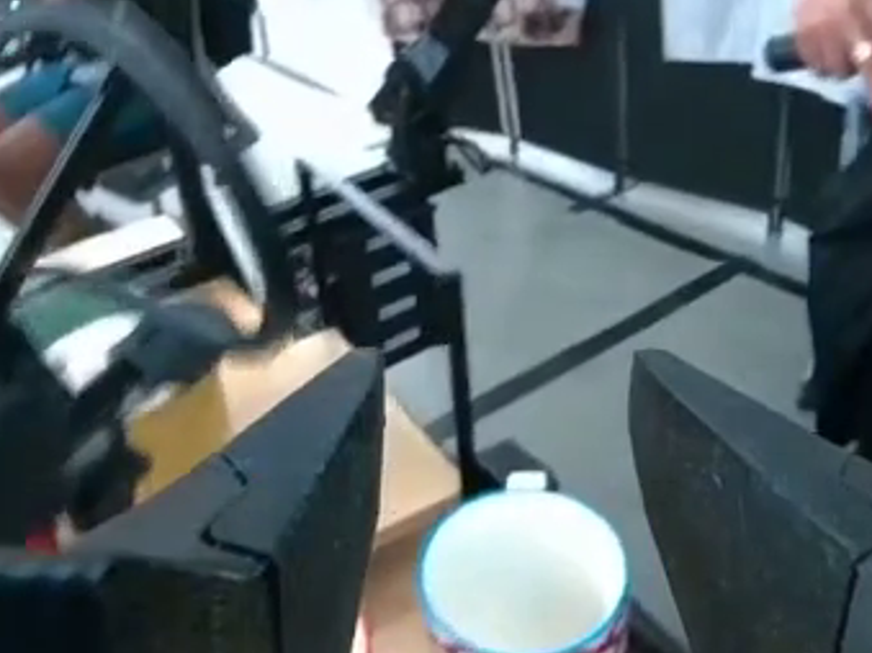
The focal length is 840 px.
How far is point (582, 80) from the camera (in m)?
2.889
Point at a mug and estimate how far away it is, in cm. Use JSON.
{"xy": [520, 574], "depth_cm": 34.3}
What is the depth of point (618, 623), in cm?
31.6
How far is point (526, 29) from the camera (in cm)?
286.7
